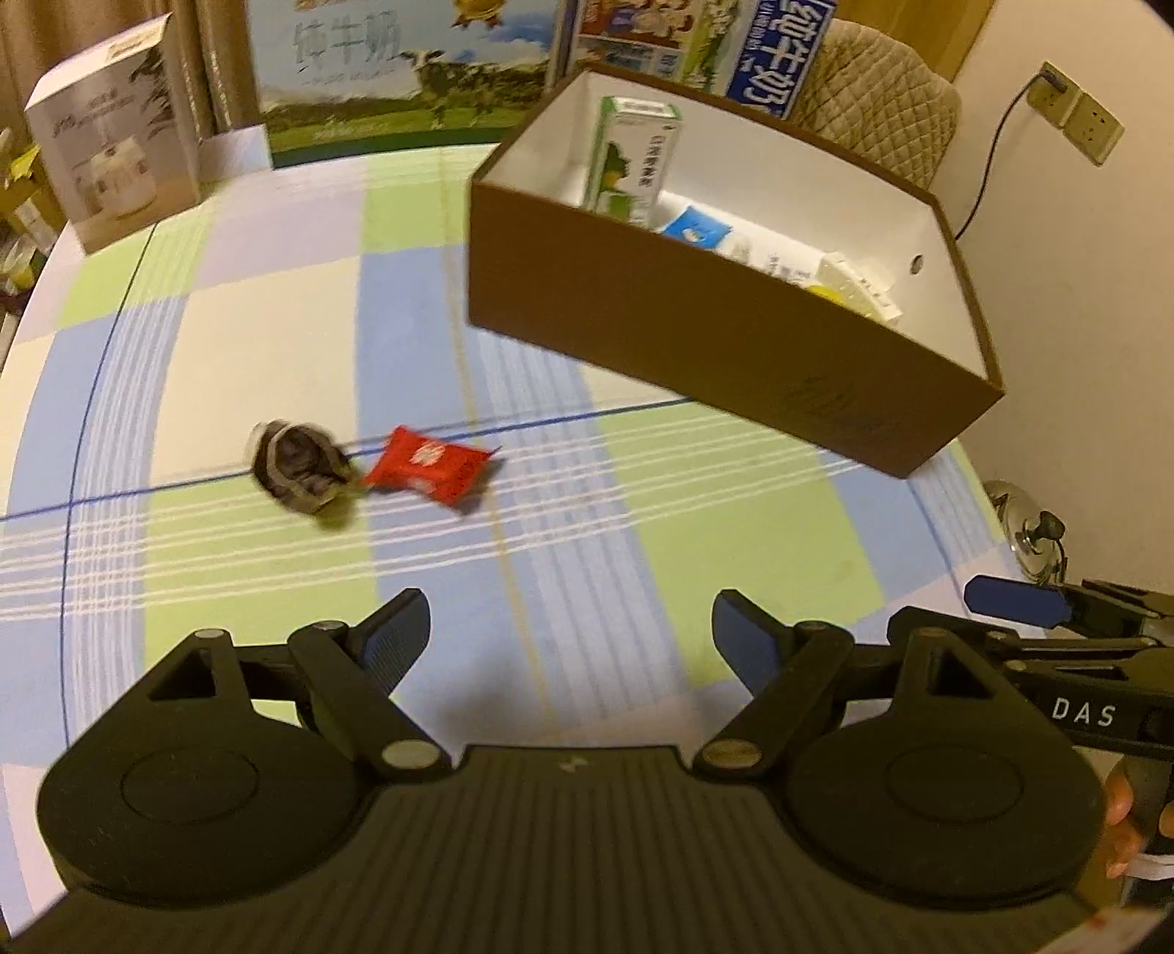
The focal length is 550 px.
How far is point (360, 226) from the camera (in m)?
0.395
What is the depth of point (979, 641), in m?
0.146
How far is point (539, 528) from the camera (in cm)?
30.2
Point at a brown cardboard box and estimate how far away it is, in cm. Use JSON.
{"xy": [705, 346], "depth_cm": 31.5}
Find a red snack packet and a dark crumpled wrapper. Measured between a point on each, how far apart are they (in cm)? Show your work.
Red snack packet: pixel (430, 467), depth: about 28.1 cm
Dark crumpled wrapper: pixel (299, 470), depth: about 25.4 cm
Gap across the image: about 6.4 cm
Depth gap = 28.1 - 25.4 = 2.7 cm
Total distance = sqrt(gap across the image^2 + depth gap^2) = sqrt(6.4^2 + 2.7^2) = 6.9 cm
